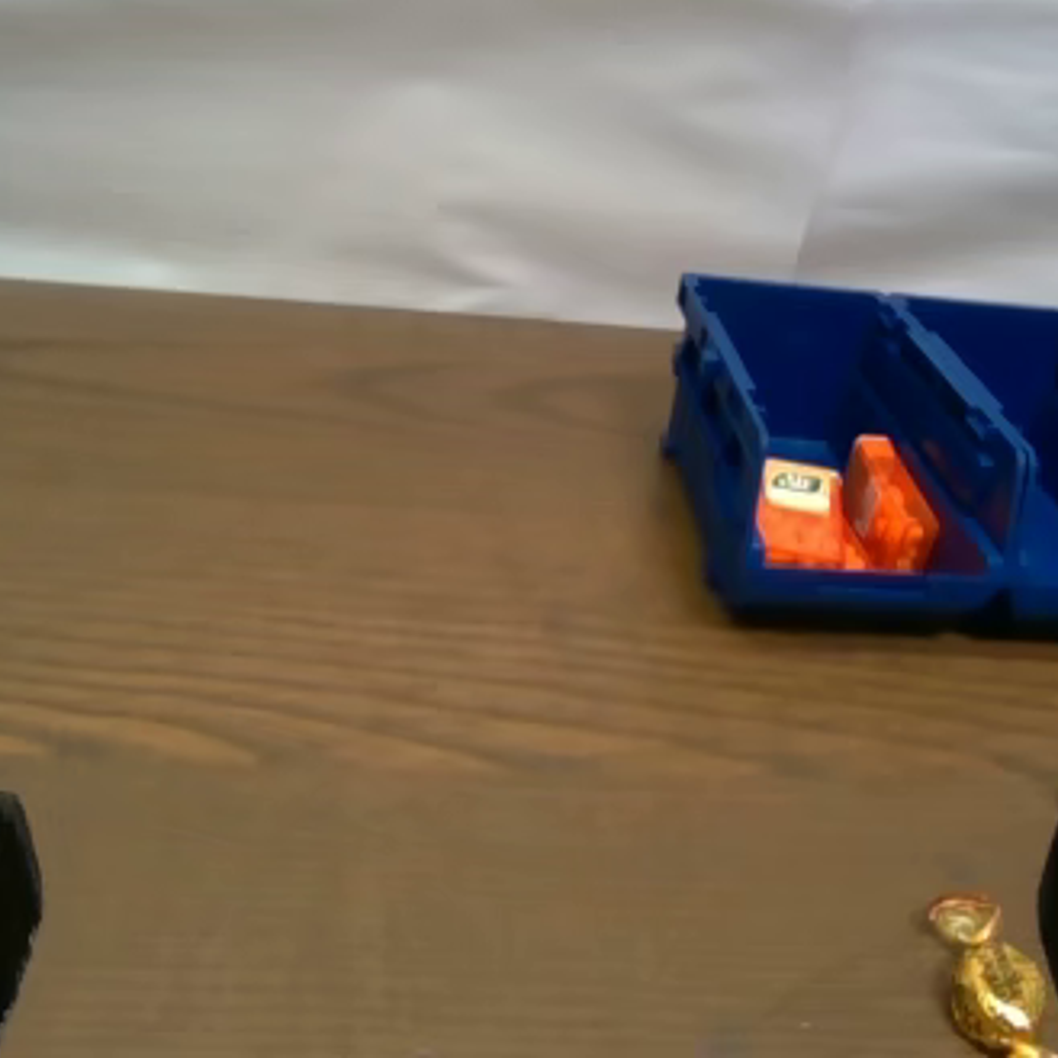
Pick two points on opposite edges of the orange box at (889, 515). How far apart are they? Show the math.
Actual size ≈ 5.5 cm
Opposite edges: (852, 448), (919, 569)
Size in pixels = √((919 − 852)² + (569 − 448)²) = 138 px
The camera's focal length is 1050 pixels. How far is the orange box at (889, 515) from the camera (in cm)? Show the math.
Depth = focal length × actual size ÷ size in pixels = 1050 × 5.5 ÷ 138 = 41.8 cm
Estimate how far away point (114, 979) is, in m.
0.252
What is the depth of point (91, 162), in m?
0.550
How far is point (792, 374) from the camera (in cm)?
49.4
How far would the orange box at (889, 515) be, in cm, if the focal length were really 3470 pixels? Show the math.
Depth = focal length × actual size ÷ size in pixels = 3470 × 5.5 ÷ 138 = 138.3 cm
